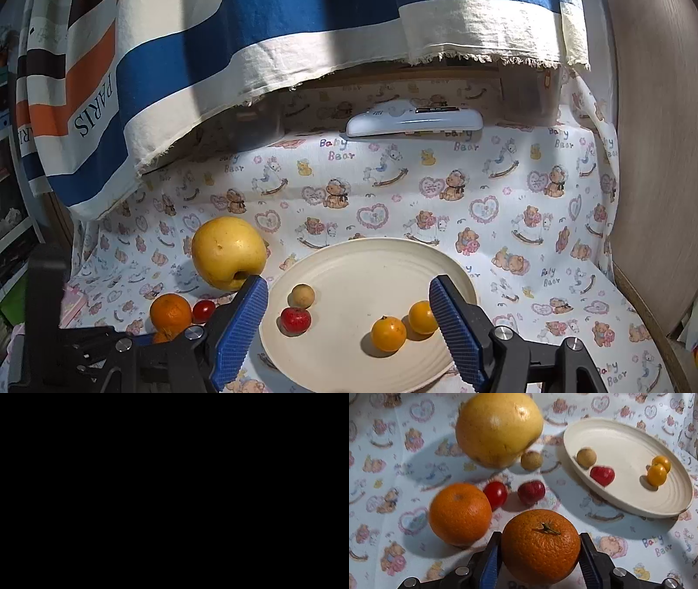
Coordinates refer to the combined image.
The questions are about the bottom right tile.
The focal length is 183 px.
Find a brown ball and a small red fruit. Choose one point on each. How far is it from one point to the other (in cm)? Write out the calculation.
Brown ball: at (531, 460), depth ≈ 19.7 cm
Small red fruit: at (531, 493), depth ≈ 16.3 cm
Gap in the image plane ≈ 3.5 cm
Depth gap = 19.7 - 16.3 = 3.4 cm
Distance = √(gap in the image plane² + depth gap²) = √(3.5² + 3.4²) = 4.9 cm
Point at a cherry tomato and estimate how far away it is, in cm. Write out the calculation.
Location: (495, 494)
Opposite edges: (491, 481), (502, 505)
Apparent span = √((502 - 491)² + (505 - 481)²) = 26 px
True span ≈ 2.4 cm
Depth = focal length · true span / apparent span = 183 · 2.4 / 26 = 16.9 cm
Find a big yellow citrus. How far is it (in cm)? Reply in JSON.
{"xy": [499, 427], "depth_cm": 15.0}
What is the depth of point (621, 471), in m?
0.22
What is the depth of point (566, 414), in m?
0.26
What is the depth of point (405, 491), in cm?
16.8
